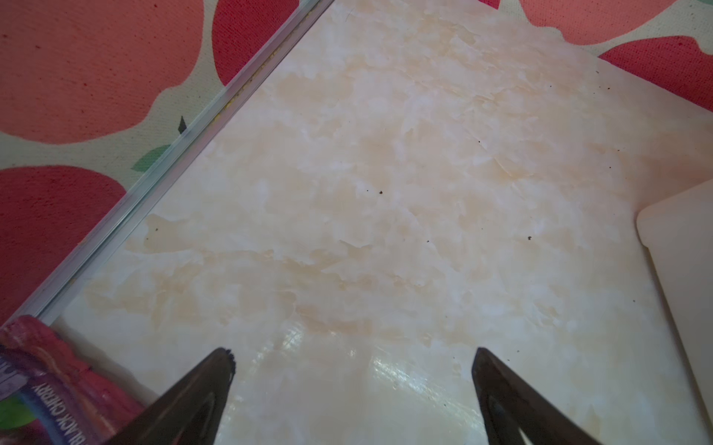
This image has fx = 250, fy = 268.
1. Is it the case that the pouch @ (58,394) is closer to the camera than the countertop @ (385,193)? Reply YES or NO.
YES
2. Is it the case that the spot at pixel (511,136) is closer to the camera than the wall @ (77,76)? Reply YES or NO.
NO
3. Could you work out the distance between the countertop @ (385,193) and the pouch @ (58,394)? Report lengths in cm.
The distance is about 23.6 cm.
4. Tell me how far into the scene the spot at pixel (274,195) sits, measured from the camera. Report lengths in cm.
21.6 cm from the camera.
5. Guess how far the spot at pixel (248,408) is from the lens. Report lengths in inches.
The spot at pixel (248,408) sits about 6.3 in away.
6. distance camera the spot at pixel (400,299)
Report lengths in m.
Around 0.198 m.
